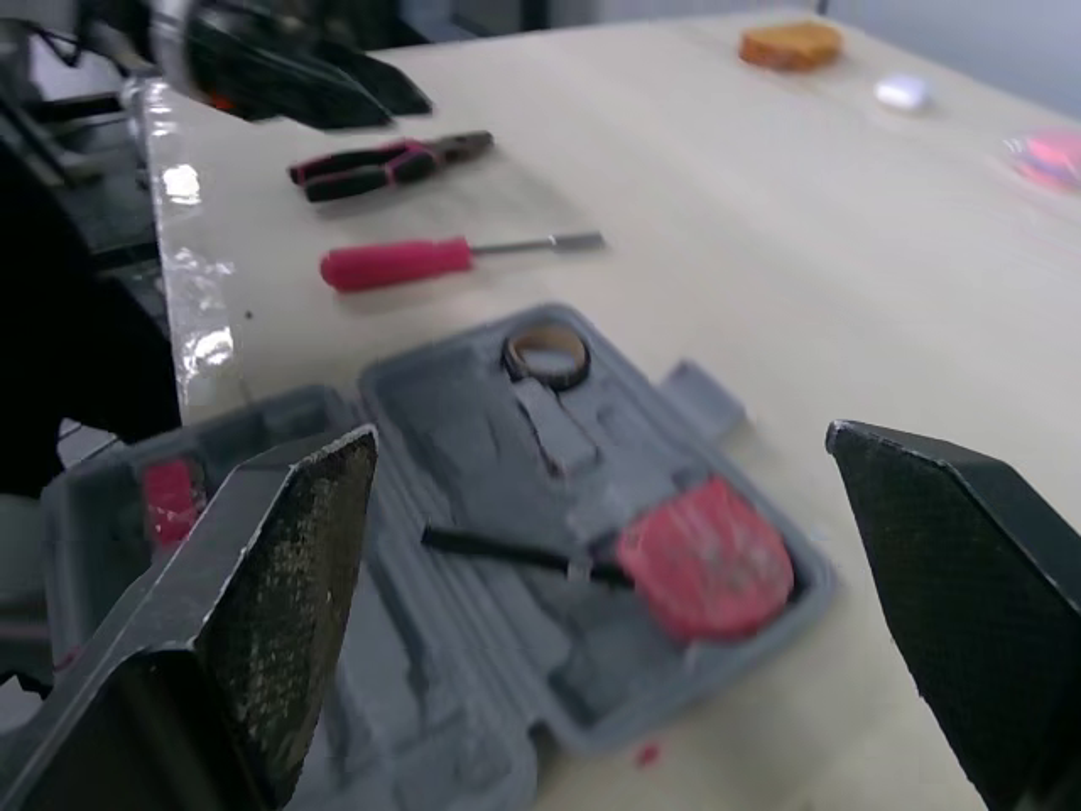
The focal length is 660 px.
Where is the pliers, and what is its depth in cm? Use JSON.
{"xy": [335, 176], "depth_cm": 45.5}
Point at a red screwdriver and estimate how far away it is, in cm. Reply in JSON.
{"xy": [374, 266], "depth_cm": 38.3}
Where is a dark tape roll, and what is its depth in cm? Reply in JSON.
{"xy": [549, 337], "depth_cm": 34.1}
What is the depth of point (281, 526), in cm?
6.7
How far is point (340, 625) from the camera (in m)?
0.082
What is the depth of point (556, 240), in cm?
42.8
